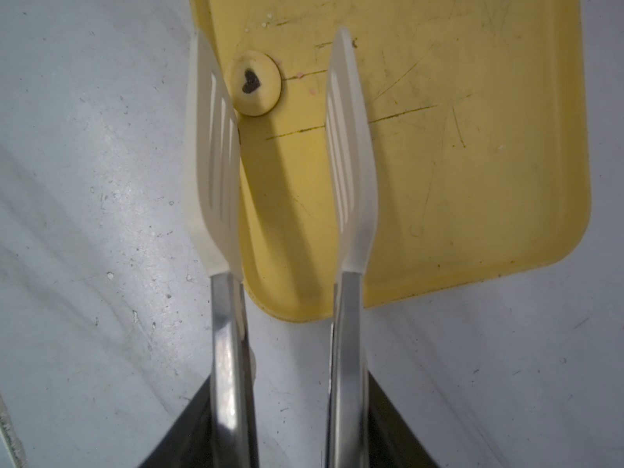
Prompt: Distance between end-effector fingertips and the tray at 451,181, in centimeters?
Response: 14.7 cm

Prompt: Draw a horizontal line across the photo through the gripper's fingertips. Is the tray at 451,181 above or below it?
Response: above

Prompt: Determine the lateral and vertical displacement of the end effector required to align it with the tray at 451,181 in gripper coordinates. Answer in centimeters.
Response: 10.1 cm right / 4.2 cm up

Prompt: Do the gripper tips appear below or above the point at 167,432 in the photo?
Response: above

